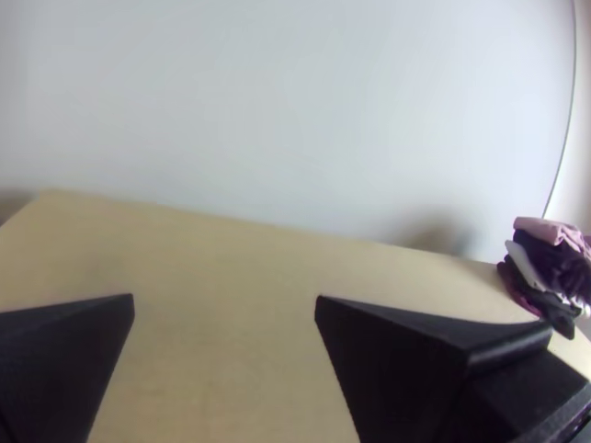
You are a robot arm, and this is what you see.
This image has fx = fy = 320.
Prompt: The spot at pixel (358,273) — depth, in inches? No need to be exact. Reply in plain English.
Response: From the viewpoint of this photo, the spot at pixel (358,273) is 19 in away.

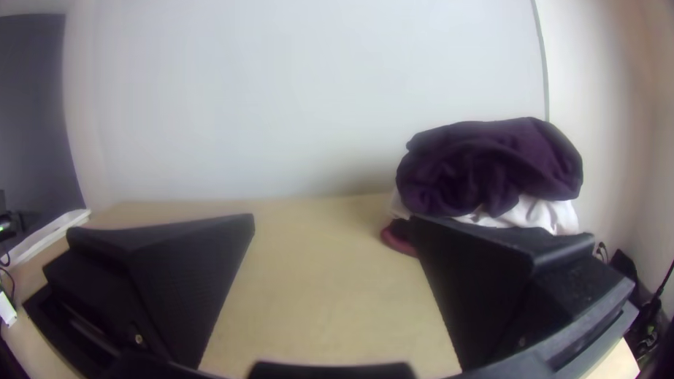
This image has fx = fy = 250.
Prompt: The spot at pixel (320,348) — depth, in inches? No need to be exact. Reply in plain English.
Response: From the viewpoint of this photo, the spot at pixel (320,348) is 9 in away.

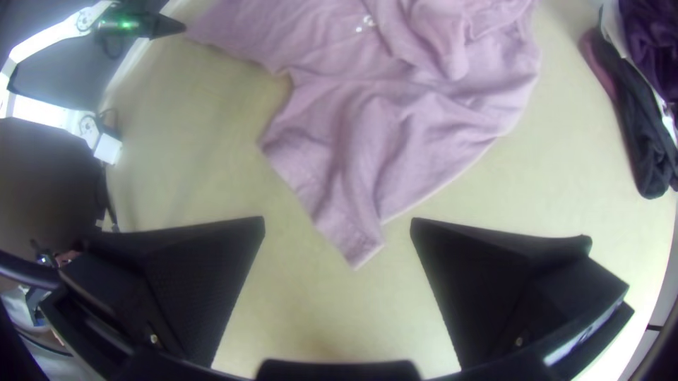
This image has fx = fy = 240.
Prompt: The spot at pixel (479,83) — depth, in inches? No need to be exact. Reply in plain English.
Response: From the viewpoint of this photo, the spot at pixel (479,83) is 8 in away.

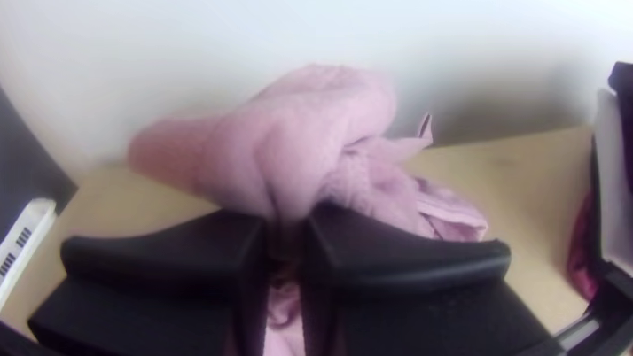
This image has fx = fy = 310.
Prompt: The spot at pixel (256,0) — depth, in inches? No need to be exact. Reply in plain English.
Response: From the viewpoint of this photo, the spot at pixel (256,0) is 15 in away.

